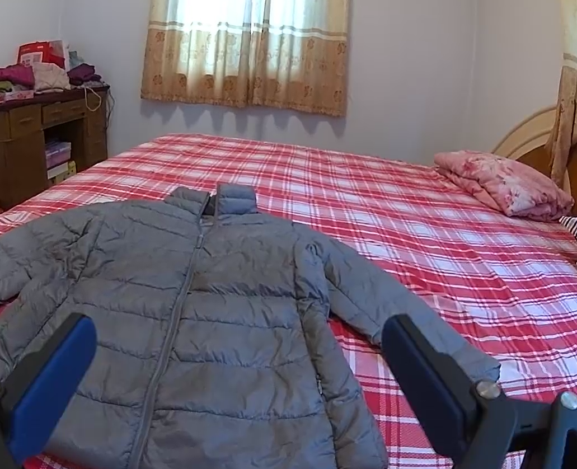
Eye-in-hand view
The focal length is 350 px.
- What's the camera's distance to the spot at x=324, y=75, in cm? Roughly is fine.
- It's about 219 cm away.
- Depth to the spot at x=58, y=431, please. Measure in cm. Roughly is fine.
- About 24 cm.
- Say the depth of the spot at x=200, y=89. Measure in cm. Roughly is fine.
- I'd say 224 cm.
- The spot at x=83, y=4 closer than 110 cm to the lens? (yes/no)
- No.
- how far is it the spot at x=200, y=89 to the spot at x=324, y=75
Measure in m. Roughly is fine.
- About 0.88 m.
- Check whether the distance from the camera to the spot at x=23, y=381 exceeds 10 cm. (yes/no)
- No.
